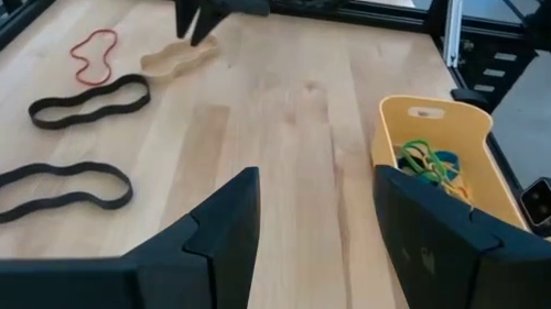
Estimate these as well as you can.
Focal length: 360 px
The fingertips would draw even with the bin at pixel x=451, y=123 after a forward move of 12.8in.
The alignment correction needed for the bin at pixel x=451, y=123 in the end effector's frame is 8.0in right and 4.3in down.
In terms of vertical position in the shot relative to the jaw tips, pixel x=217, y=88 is further up.
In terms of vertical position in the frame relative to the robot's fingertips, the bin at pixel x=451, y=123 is further up.
